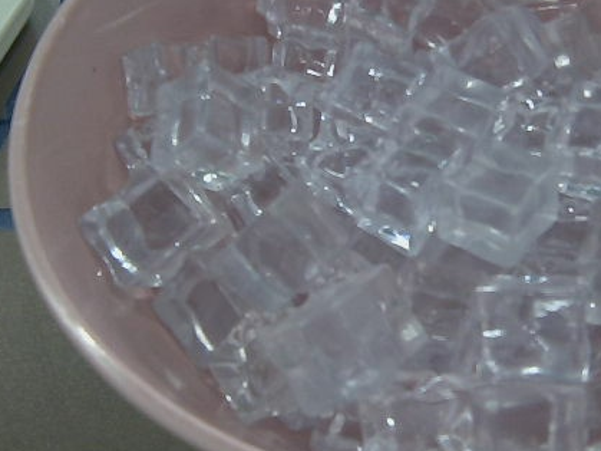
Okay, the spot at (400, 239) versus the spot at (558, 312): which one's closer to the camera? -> Out of the spot at (400, 239) and the spot at (558, 312), closest to the camera is the spot at (558, 312).
